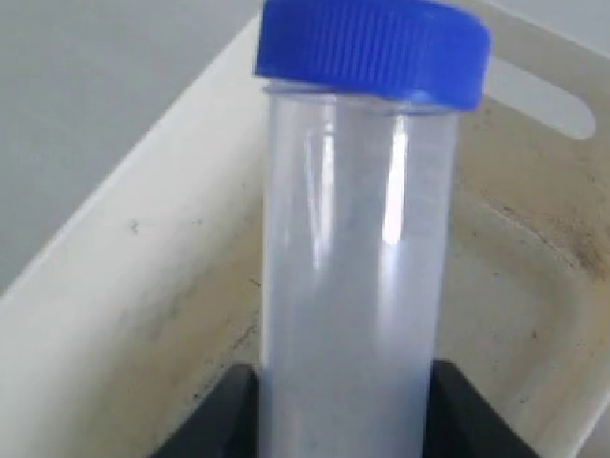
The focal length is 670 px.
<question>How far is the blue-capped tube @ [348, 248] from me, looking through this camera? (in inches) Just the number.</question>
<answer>3.6</answer>
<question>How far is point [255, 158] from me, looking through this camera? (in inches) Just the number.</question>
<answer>11.8</answer>
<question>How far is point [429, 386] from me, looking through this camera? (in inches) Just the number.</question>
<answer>4.1</answer>
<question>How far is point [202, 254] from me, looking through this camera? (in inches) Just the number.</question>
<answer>12.2</answer>
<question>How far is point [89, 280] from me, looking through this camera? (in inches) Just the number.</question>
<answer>10.5</answer>
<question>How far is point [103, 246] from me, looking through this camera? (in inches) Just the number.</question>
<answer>10.3</answer>
